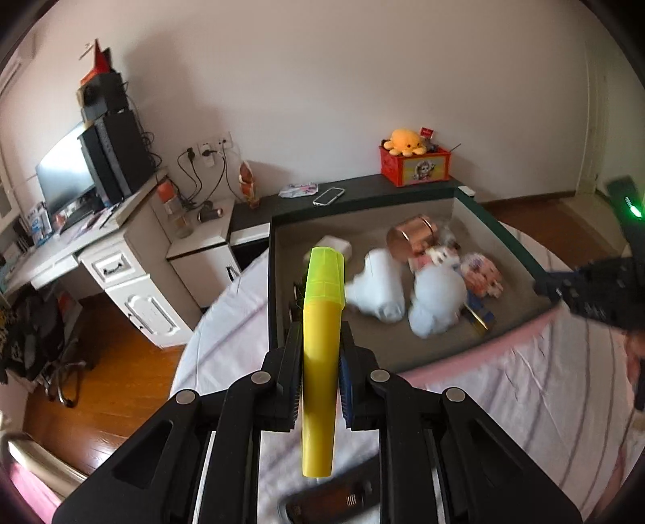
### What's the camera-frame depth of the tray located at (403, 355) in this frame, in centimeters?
20.6cm.

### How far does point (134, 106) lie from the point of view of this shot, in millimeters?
763mm.

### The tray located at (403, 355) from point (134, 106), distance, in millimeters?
1390mm.

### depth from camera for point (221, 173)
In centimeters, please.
111.5cm.

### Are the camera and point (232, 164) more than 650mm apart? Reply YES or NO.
YES.

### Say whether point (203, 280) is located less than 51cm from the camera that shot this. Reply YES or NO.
NO.

